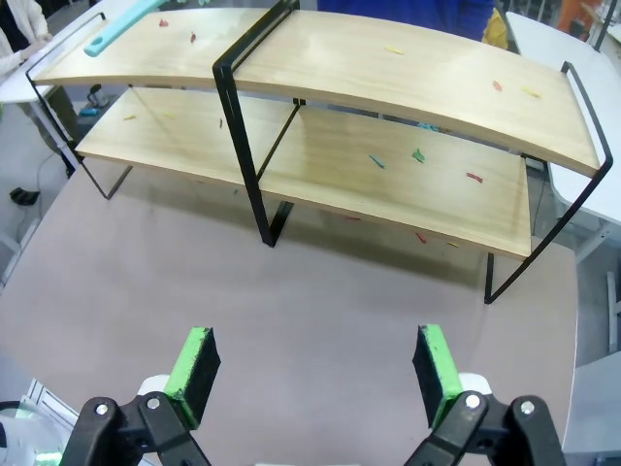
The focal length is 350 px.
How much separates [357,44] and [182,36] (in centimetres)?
24.1

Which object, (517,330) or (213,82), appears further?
(517,330)

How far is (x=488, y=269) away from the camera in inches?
22.82

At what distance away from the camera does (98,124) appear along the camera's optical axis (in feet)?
1.962

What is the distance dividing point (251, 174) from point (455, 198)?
0.929 ft

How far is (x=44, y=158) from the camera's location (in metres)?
2.113

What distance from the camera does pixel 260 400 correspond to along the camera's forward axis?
0.492 meters

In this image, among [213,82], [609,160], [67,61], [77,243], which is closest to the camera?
[609,160]

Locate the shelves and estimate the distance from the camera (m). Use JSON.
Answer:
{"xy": [388, 87], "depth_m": 0.312}

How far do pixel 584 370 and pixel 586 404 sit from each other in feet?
0.629

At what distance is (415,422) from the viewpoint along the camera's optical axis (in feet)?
1.514

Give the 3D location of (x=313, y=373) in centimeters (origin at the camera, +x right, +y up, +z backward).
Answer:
(0.5, -20.3, -51.0)

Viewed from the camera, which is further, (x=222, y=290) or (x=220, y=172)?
(x=222, y=290)

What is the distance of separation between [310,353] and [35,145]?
9.843 feet

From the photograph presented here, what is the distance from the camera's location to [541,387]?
464mm

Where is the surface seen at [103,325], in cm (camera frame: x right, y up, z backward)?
(-38.2, -15.7, -55.6)

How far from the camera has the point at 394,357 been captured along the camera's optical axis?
515mm

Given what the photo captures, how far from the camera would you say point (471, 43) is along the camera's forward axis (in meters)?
0.368
